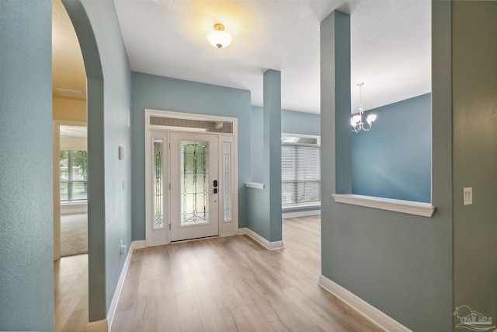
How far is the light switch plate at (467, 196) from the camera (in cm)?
146.6
